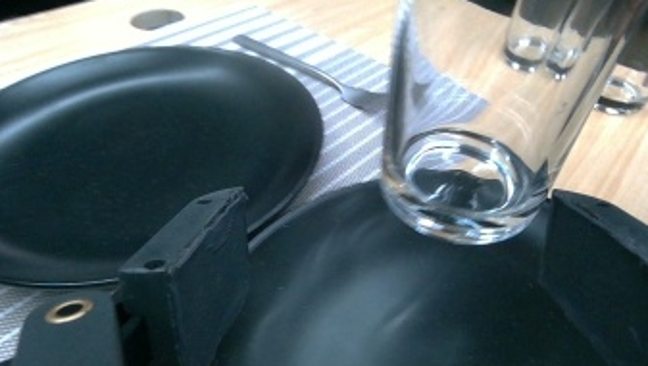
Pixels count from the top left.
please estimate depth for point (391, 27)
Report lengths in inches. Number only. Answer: 16.9
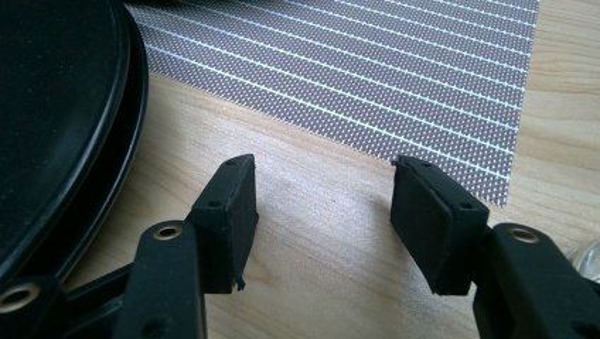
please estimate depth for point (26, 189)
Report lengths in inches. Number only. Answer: 3.5
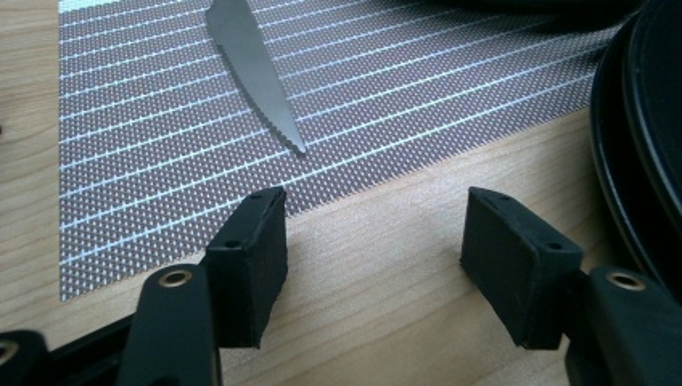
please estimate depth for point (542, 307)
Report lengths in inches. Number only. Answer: 2.6
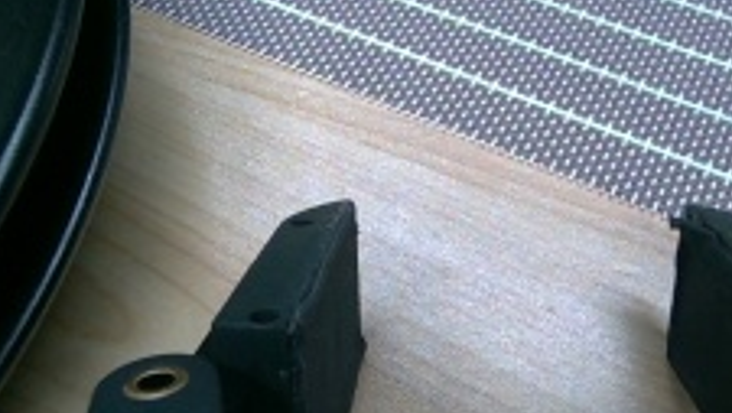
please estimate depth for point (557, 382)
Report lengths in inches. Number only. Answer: 4.0
